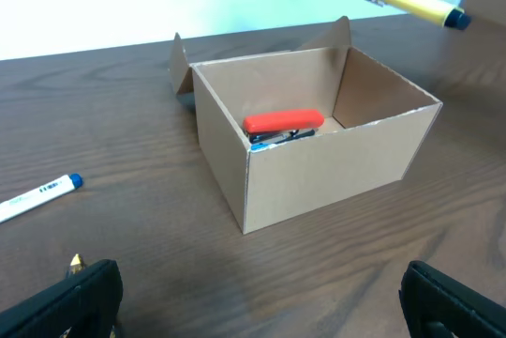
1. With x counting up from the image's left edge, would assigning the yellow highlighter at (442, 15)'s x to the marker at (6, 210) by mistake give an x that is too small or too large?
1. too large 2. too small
1
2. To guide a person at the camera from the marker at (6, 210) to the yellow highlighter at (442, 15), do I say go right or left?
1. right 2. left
1
